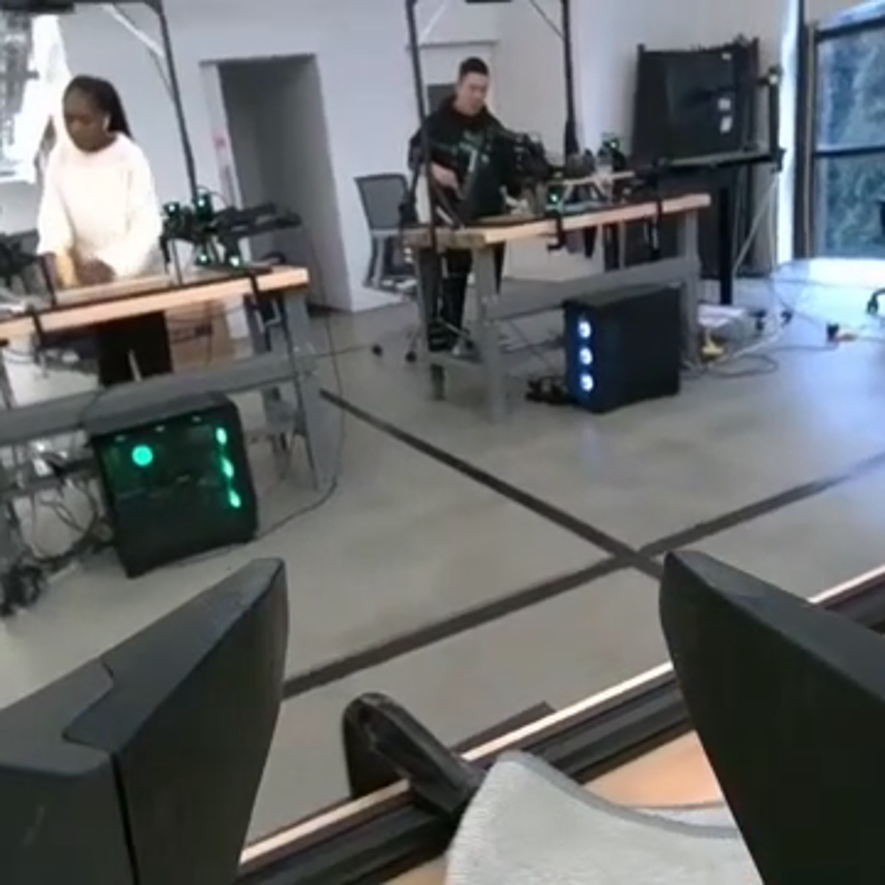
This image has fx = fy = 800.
The left/right displacement of the grey cloth at pixel column 544, row 834 relative to the tool tip is 4 centimeters to the right.
The vertical component of the grey cloth at pixel column 544, row 834's offset from the gripper axis, in the wrist image, is 17 centimeters down.
